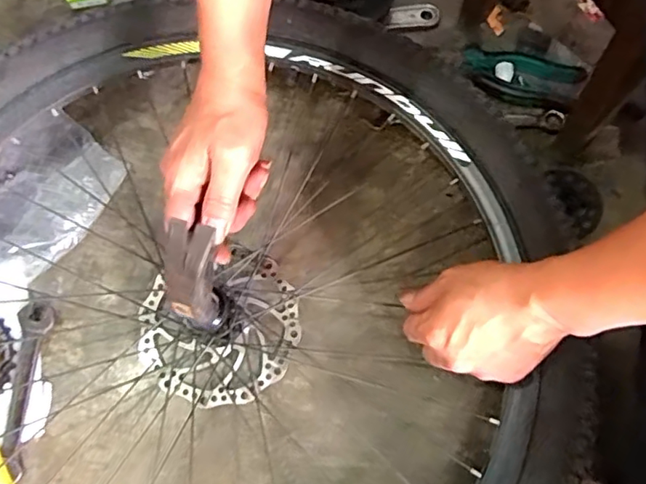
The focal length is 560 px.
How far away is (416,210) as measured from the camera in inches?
22.89

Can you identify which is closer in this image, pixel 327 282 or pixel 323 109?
pixel 327 282

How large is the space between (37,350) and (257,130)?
0.317 meters

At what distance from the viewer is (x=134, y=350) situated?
1.782 ft

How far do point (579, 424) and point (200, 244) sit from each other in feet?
1.063

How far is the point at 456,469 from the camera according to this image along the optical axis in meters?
0.506

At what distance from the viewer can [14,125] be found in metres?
0.535

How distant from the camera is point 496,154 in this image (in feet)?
1.719

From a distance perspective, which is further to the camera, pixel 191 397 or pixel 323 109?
pixel 323 109

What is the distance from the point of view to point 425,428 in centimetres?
51.8

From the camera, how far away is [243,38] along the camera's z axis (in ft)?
1.224

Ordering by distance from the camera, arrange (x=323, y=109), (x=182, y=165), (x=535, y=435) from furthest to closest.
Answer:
(x=323, y=109), (x=535, y=435), (x=182, y=165)

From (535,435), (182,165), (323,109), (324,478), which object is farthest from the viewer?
(323,109)

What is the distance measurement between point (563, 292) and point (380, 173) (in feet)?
0.922

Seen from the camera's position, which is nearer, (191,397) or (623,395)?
(623,395)

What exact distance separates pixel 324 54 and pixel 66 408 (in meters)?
0.417

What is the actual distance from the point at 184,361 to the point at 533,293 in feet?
1.062

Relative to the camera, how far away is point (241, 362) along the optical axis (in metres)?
0.531

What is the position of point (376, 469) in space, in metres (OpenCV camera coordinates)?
(0.048, 0.202, 0.505)

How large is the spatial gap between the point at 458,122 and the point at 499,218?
10.2cm

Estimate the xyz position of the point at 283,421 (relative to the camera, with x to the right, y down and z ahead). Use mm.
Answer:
(-36, 164, 519)

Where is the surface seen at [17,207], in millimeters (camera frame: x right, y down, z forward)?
(-316, -36, 586)

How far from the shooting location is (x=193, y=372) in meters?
0.523
